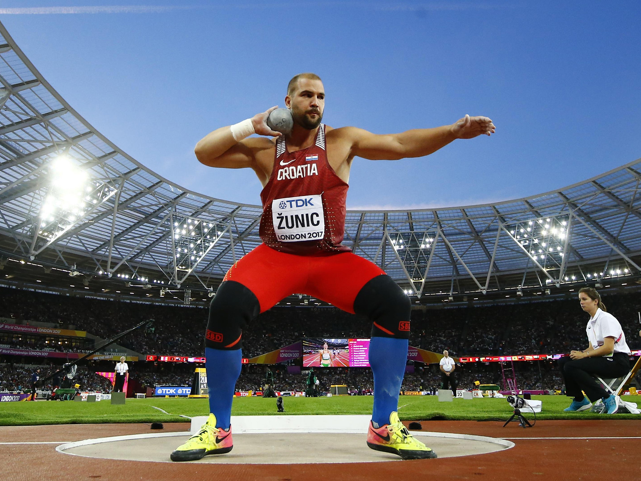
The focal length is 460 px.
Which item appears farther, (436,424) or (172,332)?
(172,332)

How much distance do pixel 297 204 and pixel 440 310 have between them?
145 feet

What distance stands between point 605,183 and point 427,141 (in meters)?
25.4

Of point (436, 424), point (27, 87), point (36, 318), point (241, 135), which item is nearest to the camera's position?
point (241, 135)

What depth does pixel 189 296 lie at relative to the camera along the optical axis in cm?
3593

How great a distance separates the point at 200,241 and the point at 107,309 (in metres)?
16.0

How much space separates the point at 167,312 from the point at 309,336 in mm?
13241

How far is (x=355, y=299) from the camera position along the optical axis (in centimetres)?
296

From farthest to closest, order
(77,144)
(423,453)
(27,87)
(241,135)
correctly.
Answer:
(77,144)
(27,87)
(241,135)
(423,453)

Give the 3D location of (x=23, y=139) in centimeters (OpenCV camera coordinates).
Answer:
(-1161, -392, 1775)

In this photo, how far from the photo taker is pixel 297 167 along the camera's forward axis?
3.04m

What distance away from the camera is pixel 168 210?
25939mm

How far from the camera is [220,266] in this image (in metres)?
34.6

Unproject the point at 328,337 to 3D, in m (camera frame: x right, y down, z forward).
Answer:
(0.68, 8.42, 40.23)

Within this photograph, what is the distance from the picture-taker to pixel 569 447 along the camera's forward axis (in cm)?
273

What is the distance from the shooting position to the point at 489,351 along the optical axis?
132ft

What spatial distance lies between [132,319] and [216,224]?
1709 centimetres

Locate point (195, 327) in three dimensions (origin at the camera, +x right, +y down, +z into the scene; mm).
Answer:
(-11376, 7921, 41674)

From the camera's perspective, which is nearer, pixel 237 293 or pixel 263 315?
pixel 237 293

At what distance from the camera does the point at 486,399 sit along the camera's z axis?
1496cm

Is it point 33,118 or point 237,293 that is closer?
point 237,293

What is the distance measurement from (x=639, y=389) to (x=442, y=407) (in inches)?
950

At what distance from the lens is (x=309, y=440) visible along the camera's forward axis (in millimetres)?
3593
